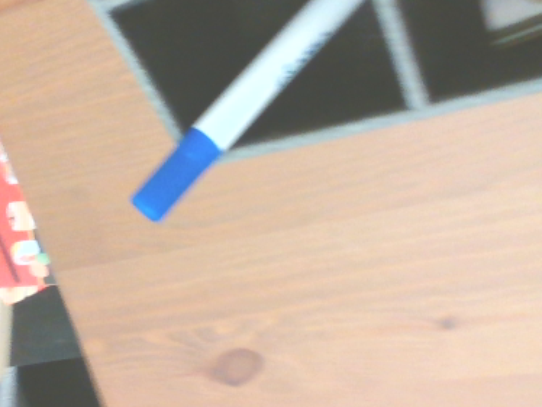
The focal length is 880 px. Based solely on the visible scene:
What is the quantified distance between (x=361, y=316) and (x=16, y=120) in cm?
20.1

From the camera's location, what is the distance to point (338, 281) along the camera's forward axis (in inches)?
16.77

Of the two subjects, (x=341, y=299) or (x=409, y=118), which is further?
(x=341, y=299)

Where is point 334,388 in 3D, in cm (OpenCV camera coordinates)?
(3.2, 9.6, 45.3)

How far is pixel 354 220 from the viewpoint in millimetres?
408

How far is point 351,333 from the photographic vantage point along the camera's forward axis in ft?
1.43

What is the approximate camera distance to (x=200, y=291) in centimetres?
45.6

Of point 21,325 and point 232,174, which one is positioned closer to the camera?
point 232,174

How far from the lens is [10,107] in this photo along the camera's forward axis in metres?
0.44

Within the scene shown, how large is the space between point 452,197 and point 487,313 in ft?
0.20

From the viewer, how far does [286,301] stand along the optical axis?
0.44 metres

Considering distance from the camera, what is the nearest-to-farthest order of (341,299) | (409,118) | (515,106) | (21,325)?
(409,118) < (515,106) < (341,299) < (21,325)

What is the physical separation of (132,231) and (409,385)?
0.16 meters

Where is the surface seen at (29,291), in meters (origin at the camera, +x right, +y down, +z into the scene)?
(-0.235, 0.086, 0.838)

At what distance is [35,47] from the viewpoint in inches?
16.66

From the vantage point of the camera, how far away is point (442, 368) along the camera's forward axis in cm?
42.8

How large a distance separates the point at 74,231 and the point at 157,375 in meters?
0.10

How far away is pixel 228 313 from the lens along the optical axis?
45.5 centimetres

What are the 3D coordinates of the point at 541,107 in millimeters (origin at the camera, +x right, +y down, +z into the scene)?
(106, -37, 359)

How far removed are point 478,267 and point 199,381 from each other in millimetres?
170

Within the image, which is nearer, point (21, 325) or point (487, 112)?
point (487, 112)

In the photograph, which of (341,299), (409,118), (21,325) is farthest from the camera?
(21,325)

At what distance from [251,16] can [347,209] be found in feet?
0.33
